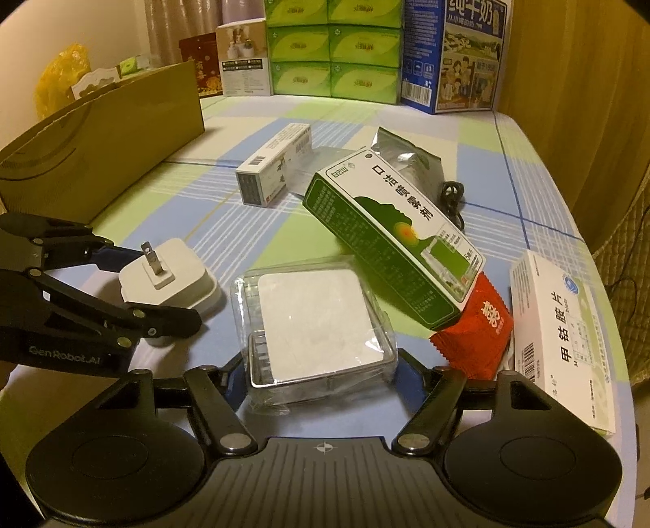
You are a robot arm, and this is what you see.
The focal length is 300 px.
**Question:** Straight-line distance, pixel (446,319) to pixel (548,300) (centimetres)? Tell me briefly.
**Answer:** The distance of pixel (446,319) from pixel (548,300) is about 6.8 centimetres.

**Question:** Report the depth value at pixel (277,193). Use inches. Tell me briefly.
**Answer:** The z-distance from the camera to pixel (277,193) is 11.4 inches.

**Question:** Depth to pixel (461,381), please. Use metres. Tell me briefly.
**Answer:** Seen from the camera, pixel (461,381) lies at a depth of 0.085 metres.

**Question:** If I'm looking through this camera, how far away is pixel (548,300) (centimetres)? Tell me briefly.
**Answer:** The depth of pixel (548,300) is 14.7 centimetres.

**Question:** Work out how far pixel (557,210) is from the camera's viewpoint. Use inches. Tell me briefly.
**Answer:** Relative to the camera, pixel (557,210) sits at a depth of 10.9 inches.

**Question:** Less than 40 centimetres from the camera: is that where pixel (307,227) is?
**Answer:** yes

